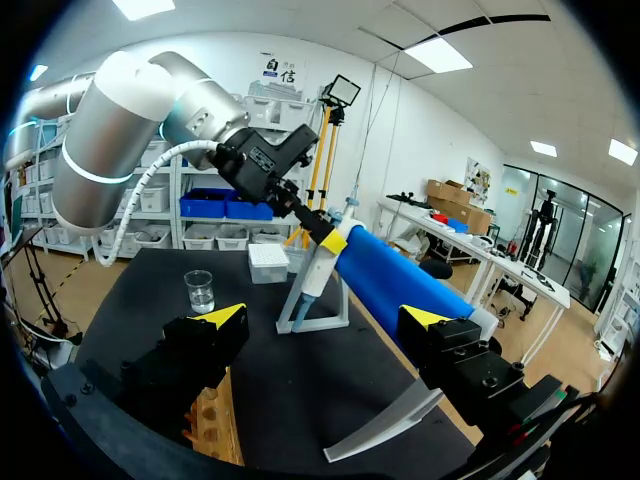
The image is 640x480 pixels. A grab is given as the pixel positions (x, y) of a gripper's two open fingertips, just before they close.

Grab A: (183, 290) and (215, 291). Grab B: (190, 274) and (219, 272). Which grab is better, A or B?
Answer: A

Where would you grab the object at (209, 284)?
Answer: [[182, 290], [217, 286]]

